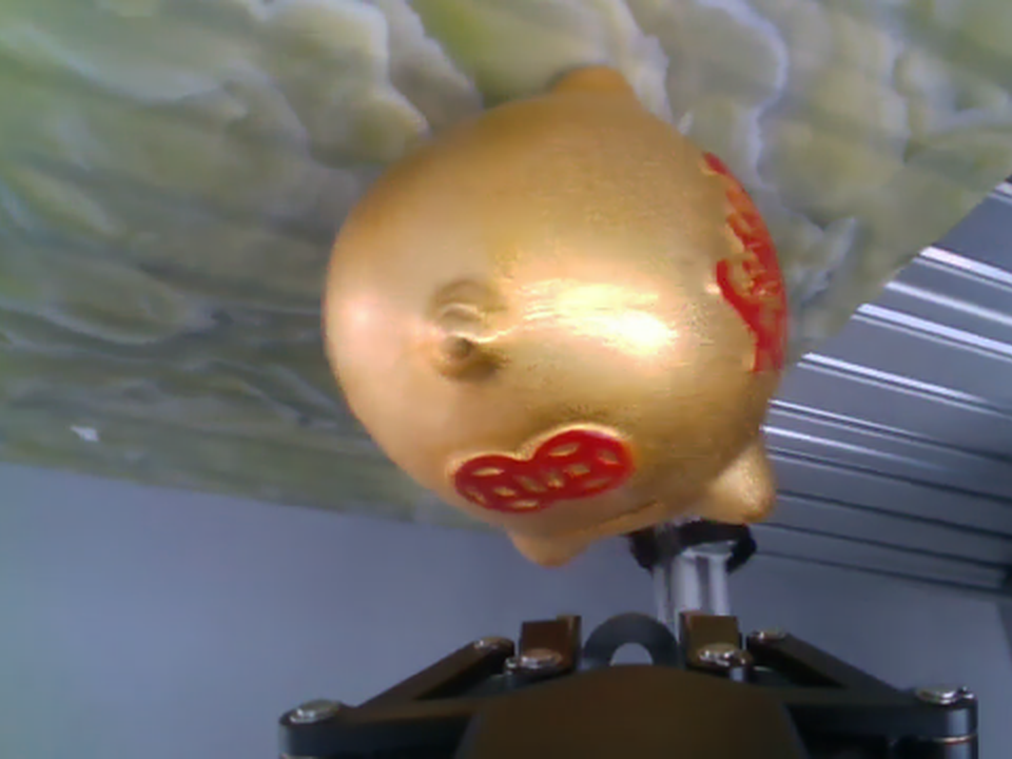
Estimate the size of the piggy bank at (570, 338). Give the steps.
Physical size ≈ 12.5 cm
Endpoints: (369, 429), (773, 247)
Size in the image = √((773 - 369)² + (429 - 247)²) = 443 px
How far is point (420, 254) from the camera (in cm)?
23.7
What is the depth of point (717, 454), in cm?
26.9
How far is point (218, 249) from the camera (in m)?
0.351
